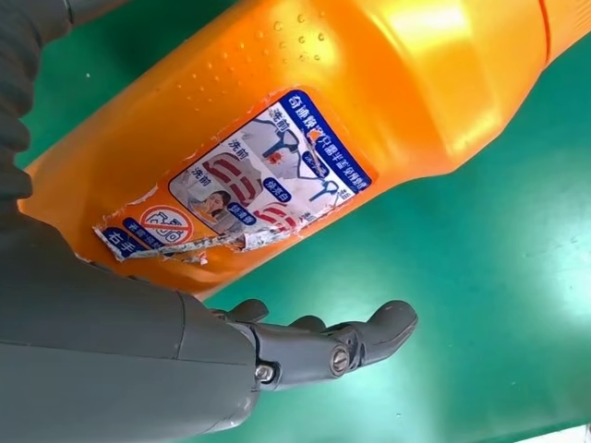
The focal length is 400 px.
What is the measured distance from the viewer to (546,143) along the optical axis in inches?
8.12

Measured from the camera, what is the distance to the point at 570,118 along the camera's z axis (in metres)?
0.198

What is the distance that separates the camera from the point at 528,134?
20.1 centimetres

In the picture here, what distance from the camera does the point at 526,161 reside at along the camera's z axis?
0.699ft

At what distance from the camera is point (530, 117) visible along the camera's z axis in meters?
0.195

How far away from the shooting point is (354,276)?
265 millimetres

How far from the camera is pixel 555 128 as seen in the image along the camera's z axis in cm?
20.1

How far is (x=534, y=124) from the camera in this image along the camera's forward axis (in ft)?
0.647

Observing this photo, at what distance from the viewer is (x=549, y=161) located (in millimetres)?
215
